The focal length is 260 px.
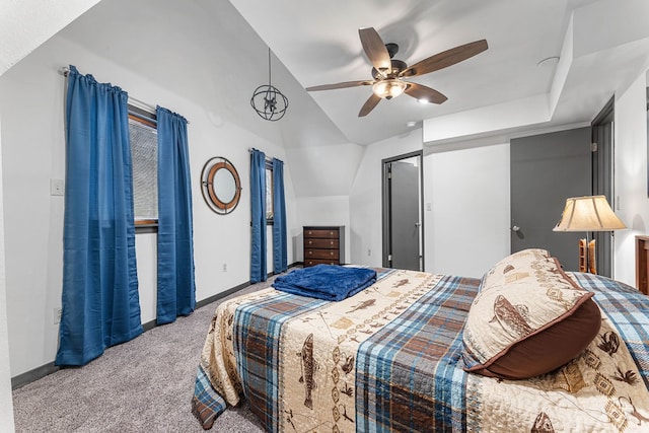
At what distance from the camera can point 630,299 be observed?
1.13 metres

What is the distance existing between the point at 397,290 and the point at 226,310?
106cm

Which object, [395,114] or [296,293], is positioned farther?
[395,114]

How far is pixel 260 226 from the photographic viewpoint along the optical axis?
13.5 ft

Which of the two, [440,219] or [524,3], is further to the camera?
[440,219]

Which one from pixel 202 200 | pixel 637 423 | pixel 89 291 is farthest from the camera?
pixel 202 200

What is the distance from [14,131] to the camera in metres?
1.74

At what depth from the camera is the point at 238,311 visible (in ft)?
4.70

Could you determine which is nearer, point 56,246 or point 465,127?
point 56,246

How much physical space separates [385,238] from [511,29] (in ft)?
10.5

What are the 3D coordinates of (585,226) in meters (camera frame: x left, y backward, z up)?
(-1.74, -1.76, -0.07)

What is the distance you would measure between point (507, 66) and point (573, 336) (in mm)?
2458

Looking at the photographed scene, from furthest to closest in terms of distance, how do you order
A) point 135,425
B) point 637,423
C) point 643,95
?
point 643,95 → point 135,425 → point 637,423

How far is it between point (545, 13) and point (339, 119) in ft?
7.20

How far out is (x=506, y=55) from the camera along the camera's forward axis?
2.17 m

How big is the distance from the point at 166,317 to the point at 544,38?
404cm

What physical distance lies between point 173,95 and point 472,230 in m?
3.98

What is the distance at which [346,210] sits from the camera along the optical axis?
516 cm

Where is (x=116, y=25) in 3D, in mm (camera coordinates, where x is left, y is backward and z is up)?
(1720, -2184, 1574)

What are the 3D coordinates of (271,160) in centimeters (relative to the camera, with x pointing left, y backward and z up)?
(93, -464, 98)

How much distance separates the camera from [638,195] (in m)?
1.75

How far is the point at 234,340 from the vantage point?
141cm

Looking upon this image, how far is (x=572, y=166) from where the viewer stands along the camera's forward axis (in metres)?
2.85
